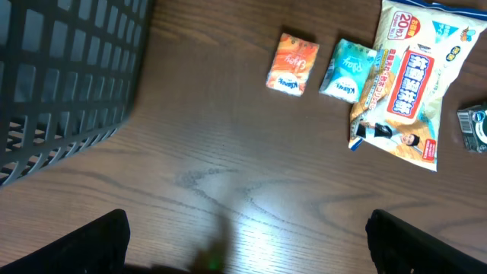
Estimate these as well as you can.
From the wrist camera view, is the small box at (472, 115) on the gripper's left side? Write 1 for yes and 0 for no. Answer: 0
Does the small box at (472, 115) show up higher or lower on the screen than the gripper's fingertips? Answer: The small box at (472, 115) is higher in the picture.
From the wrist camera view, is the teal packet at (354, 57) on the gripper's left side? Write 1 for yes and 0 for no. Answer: 0
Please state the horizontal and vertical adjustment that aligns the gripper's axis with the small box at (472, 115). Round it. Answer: You'd move 12 inches right and 2 inches down.
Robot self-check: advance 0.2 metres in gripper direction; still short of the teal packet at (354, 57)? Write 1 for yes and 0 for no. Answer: 1
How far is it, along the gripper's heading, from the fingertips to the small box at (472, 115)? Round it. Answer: Still 10 inches.
